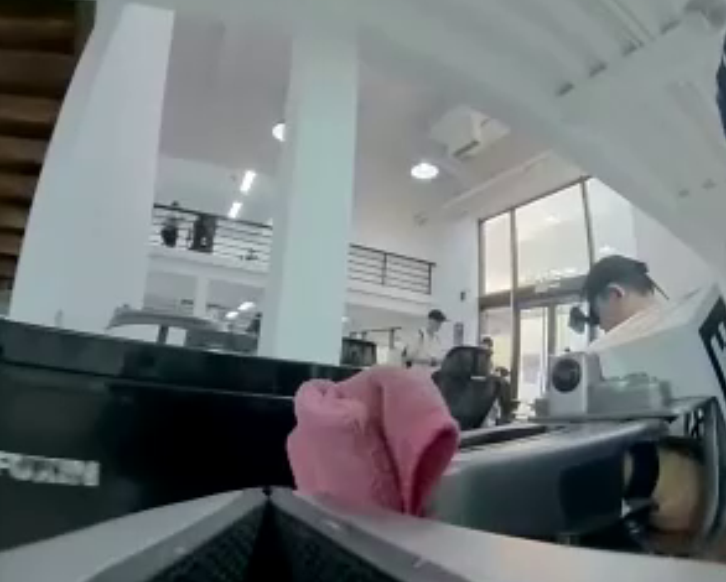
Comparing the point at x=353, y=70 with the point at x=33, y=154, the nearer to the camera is the point at x=353, y=70.
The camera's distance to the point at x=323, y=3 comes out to 1.4 meters.
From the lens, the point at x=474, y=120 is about 5.7 meters away.
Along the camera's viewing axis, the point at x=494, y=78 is 1.9 meters out.
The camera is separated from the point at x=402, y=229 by 7.9 meters.
